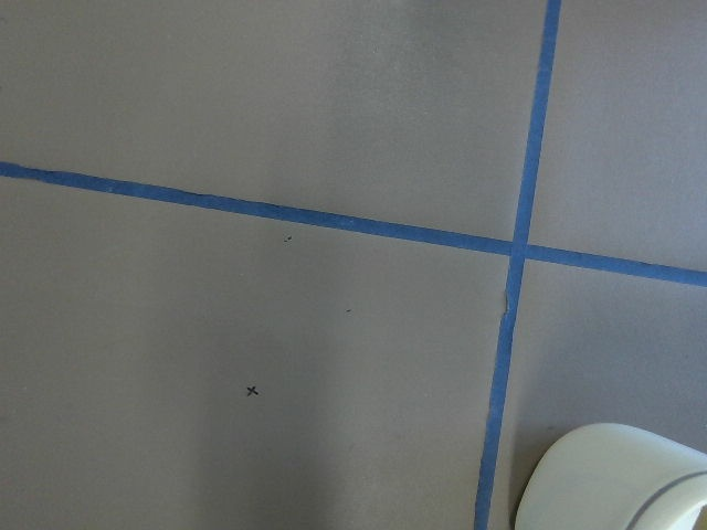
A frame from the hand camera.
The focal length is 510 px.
More than 11 inches between the camera and the surface at (171, 507)?
Answer: Yep
i need the depth for the surface at (359, 290)
Give it in inches.
Answer: 14.0 inches
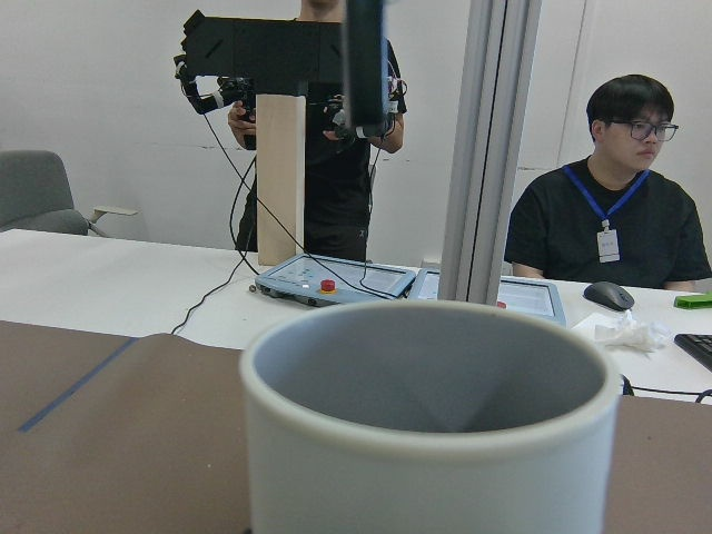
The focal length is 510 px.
More than 7 inches between the camera and the surface at (166, 452)?
Answer: Yep
i need the depth for the surface at (174, 287)
Give it in inches.
Answer: 42.7 inches
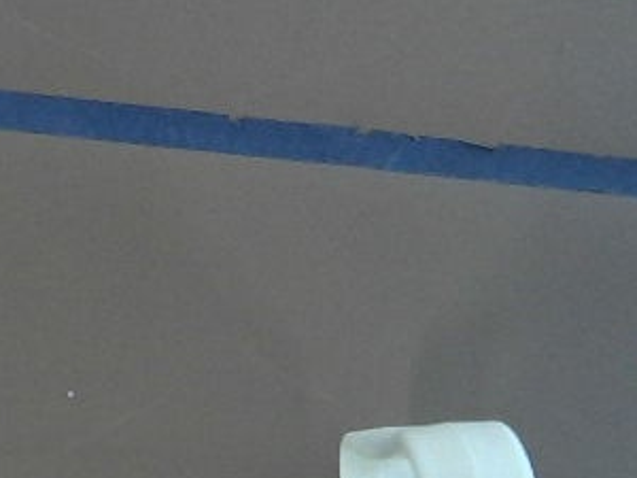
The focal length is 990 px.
More than 6 inches between the camera and the surface at (132, 200)?
Answer: Yep
i need the depth for the surface at (317, 294)
Give it in inches.
Answer: 10.1 inches
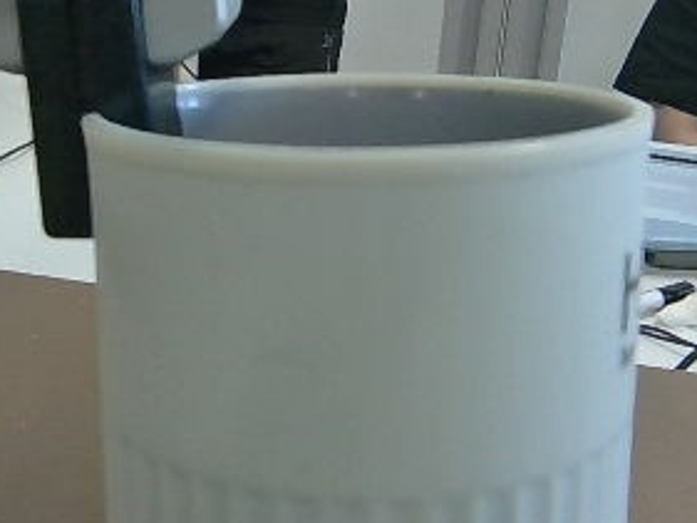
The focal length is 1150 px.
More than 2 inches between the camera and the surface at (236, 291)?
Answer: Yep
i need the depth for the surface at (492, 33)
Give it in inches.
Answer: 22.2 inches
